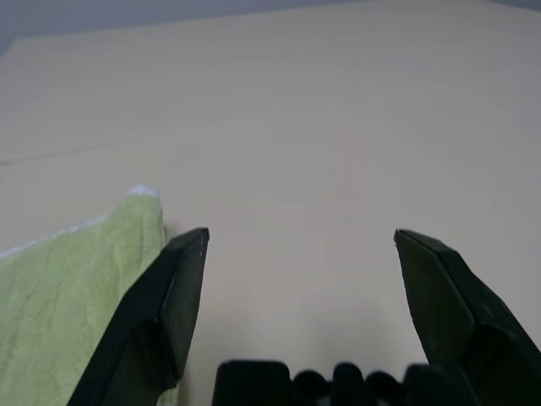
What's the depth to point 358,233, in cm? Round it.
25 centimeters
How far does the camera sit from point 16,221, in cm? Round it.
28 centimeters
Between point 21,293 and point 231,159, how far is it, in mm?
198 millimeters
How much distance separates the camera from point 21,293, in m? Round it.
0.18 meters
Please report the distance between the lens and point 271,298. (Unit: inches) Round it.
8 inches
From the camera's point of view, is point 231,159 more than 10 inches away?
Yep
